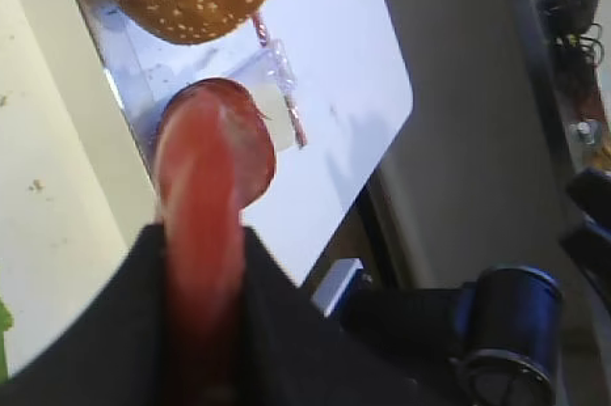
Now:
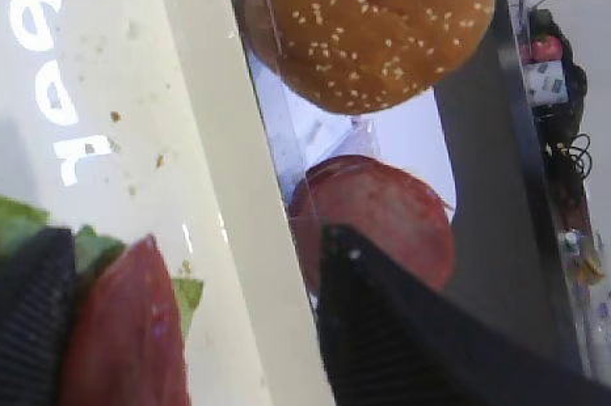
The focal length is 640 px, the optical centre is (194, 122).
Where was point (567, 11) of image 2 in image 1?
out of view
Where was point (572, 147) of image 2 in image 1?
[583, 37]
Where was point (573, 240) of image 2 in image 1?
[586, 129]
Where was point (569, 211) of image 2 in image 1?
[582, 101]
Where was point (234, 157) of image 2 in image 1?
[82, 92]
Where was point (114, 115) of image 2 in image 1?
out of view
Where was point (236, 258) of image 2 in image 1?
[98, 176]
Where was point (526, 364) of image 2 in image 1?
on the gripper
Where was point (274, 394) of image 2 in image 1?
hidden
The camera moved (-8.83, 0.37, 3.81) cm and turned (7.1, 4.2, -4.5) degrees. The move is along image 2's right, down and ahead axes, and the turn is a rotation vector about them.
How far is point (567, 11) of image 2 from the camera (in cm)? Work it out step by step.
In image 1: out of view, so can't triangulate
Depth: about 147.3 cm
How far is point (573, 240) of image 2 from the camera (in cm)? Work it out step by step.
In image 1: (586, 129)
Lens distortion: small
Without the rotation = (586, 129) rotated by (-7.1, -4.2, 4.5) degrees = (524, 235)
Parallax in x = 524 - 573 = -49 px
Pixels from centre = 524 - 194 = 330 px
Depth = (focal length * move right - pixels from centre * move ahead) / parallax = (640 * (-8.83) - 330 * 3.81) / (-49) = (-5651.2 - 1257.3) / (-49) = -6908.5 / (-49) = 141.0 cm
